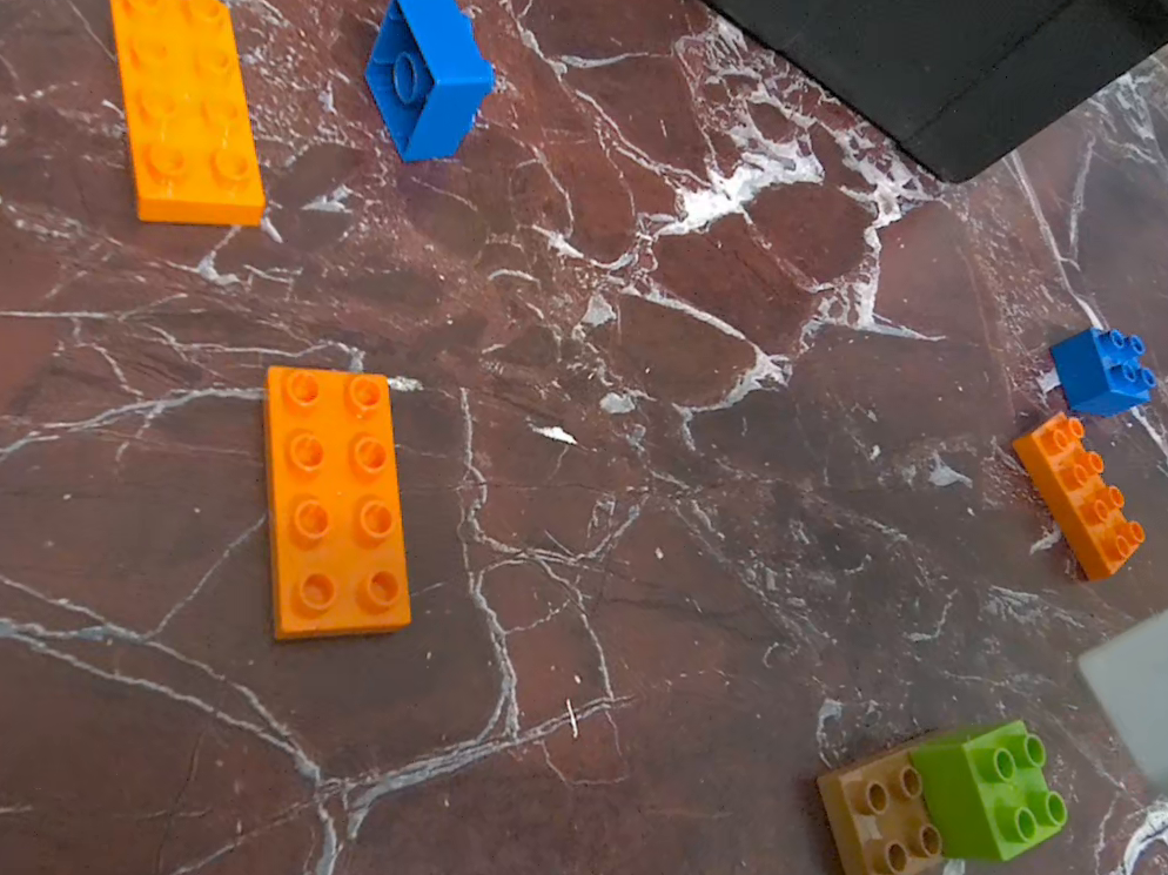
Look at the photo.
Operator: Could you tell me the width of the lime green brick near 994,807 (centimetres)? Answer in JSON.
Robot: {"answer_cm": 3.7}
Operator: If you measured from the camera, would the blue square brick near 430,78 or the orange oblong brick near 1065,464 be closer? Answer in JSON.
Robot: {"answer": "blue square brick"}
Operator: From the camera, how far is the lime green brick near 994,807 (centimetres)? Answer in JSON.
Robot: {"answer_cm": 23.3}
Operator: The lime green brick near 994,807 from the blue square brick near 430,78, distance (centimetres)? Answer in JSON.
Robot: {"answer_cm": 26.2}
